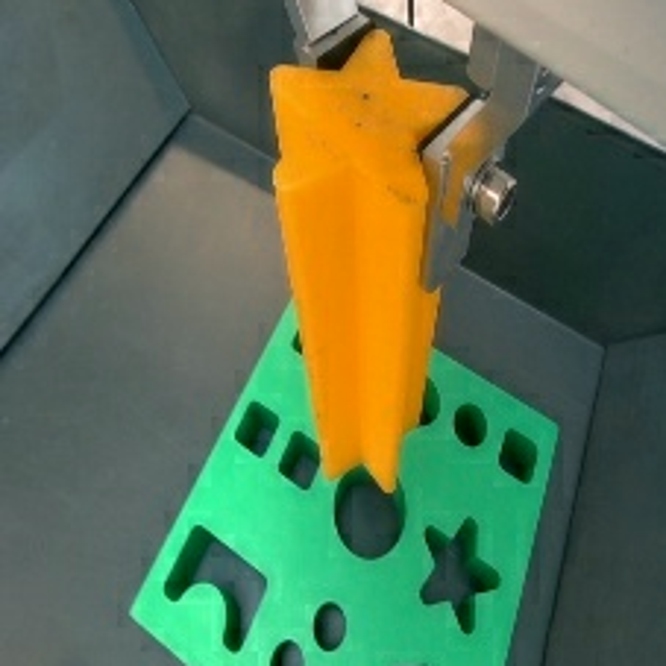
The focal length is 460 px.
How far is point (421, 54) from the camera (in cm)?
38.2
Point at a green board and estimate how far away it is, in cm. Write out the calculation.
Pixel: (271, 567)
Endpoints: (199, 477), (522, 574)
Span in pixels = sqrt((522 - 199)^2 + (574 - 477)^2) = 337 px
True span ≈ 23.5 cm
Distance from the camera = focal length * true span / span in pixels = 460 * 23.5 / 337 = 32.1 cm
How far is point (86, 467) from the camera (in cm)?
38.0
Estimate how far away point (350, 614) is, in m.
0.30
